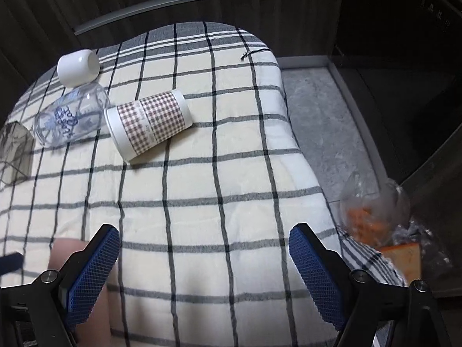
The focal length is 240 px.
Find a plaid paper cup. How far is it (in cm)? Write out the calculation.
Location: (143, 123)
Edges: (112, 137), (187, 105)
Apparent size = √((187 - 112)² + (137 - 105)²) = 82 px
True size ≈ 9.3 cm
Depth = focal length · true size / apparent size = 240 · 9.3 / 82 = 27.2 cm
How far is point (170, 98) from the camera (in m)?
0.271
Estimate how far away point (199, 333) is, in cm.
19.1
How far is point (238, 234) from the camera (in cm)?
23.5
